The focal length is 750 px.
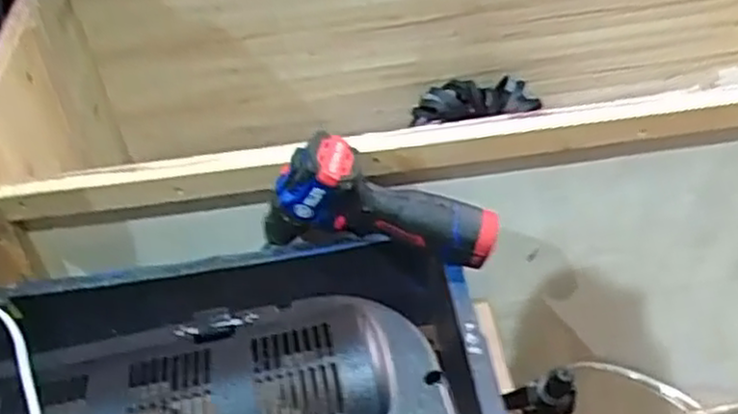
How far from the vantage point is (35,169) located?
92.5 cm

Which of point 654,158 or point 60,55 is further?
point 60,55

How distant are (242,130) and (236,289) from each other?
0.731 metres

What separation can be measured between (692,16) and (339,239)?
3.253 ft

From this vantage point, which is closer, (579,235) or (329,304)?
(329,304)

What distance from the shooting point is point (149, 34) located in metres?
1.270

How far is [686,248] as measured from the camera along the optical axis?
90.4 cm

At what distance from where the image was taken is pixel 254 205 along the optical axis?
756mm

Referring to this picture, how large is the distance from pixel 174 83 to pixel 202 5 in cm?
16.4

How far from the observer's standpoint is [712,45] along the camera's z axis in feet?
4.706

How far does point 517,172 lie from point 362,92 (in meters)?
0.666

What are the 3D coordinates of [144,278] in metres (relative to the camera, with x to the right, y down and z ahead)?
(-0.216, 0.069, 0.721)

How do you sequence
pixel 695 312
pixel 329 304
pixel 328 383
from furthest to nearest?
pixel 695 312 → pixel 329 304 → pixel 328 383

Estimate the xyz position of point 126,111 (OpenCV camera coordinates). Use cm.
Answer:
(-43.9, -17.4, 135.4)

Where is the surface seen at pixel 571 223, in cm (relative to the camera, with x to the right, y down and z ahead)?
(22.8, 1.9, 84.0)

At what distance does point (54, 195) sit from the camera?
2.324 ft

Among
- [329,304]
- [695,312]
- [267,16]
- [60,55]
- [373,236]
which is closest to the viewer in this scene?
[329,304]

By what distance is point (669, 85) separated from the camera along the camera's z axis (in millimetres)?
1469

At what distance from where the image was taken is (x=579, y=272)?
89.3cm

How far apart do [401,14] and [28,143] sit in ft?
2.146

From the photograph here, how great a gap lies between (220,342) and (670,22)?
1.226 m

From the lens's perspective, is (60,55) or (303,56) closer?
(60,55)

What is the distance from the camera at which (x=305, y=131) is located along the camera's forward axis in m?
1.446
